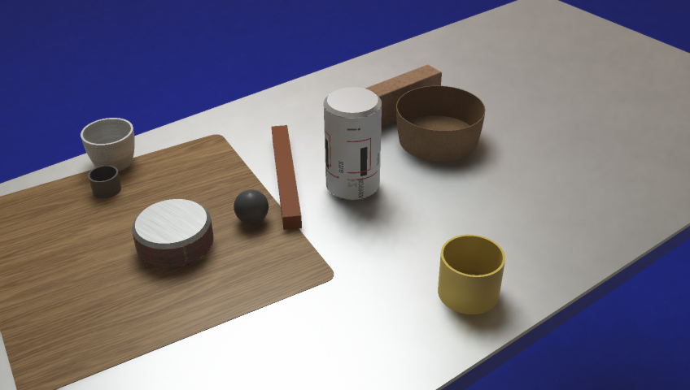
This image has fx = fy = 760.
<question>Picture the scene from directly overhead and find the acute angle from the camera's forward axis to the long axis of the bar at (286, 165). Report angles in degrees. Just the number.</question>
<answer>8</answer>
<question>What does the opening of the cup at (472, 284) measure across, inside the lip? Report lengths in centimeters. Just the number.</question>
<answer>6</answer>
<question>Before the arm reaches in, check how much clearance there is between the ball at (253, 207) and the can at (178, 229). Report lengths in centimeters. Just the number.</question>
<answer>3</answer>
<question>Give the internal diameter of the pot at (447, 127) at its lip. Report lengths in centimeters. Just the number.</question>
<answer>11</answer>
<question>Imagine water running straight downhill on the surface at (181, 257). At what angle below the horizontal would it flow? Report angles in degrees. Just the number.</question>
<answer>90</answer>
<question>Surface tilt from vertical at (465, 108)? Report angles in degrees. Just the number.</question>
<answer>6</answer>
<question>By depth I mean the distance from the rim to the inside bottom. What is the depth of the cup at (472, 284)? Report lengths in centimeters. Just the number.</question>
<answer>5</answer>
